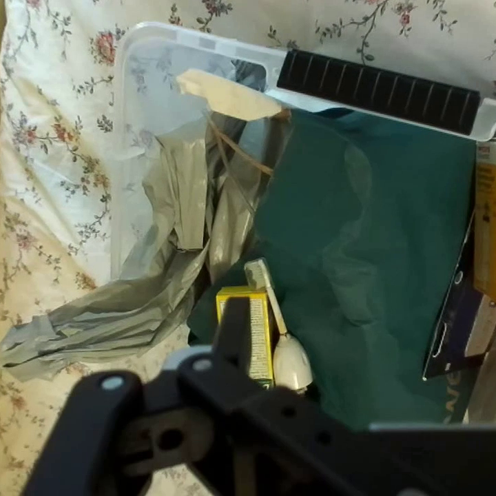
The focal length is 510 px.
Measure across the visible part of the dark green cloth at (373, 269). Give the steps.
Real span ~ 15.8 cm
Edge pixels: (269, 269), (452, 270)
Span in the image = sqrt((452 - 269)**2 + (270 - 269)**2) = 183 px
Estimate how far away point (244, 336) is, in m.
0.133
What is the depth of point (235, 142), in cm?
48.0
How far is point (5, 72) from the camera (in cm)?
67.7
